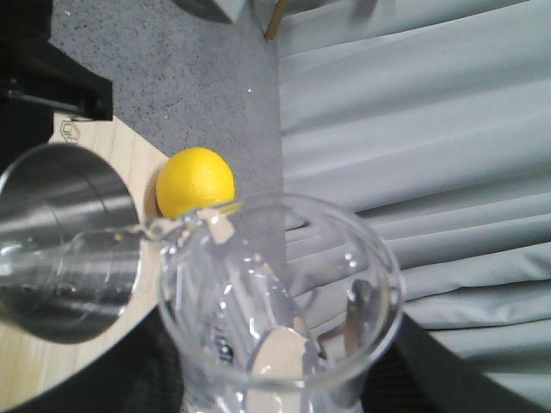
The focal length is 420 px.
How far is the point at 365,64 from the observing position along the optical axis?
0.777 meters

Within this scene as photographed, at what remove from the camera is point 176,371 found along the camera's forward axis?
91 millimetres

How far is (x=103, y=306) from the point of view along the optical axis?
0.110 m

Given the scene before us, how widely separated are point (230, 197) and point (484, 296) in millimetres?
402

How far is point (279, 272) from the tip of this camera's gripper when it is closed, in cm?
1.3

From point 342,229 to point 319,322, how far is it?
0.042 meters

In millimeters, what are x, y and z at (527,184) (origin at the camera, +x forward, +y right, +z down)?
(629, 368, -19)

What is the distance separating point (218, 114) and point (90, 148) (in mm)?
270

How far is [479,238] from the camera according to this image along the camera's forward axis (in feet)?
1.920

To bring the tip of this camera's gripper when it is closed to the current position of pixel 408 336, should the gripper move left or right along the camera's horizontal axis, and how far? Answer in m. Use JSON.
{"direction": "right", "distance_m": 0.026}

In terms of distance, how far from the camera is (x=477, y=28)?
71.0cm

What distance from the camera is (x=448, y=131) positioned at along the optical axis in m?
0.705

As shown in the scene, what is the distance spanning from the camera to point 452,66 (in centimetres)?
71.7

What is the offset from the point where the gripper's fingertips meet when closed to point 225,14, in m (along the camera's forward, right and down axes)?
(0.007, -0.016, -0.086)

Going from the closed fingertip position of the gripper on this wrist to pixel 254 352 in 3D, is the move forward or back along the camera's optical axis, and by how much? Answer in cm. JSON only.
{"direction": "back", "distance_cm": 2.6}

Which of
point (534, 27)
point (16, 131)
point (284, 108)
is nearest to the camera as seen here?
point (16, 131)

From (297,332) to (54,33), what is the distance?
322 mm

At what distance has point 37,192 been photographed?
10.2 cm

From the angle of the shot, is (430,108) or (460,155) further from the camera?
(430,108)

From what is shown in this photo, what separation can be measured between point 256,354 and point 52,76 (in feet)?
0.399

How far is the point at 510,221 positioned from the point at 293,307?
57.0cm

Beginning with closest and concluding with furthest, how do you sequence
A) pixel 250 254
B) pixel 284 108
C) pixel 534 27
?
pixel 250 254
pixel 534 27
pixel 284 108

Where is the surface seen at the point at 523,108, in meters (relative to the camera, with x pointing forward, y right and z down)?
(0.678, 0.390, -0.141)

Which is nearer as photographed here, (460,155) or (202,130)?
(202,130)

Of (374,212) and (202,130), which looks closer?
(202,130)

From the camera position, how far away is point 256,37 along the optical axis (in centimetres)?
77.3

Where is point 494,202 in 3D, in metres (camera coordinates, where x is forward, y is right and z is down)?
(0.602, 0.306, 0.008)
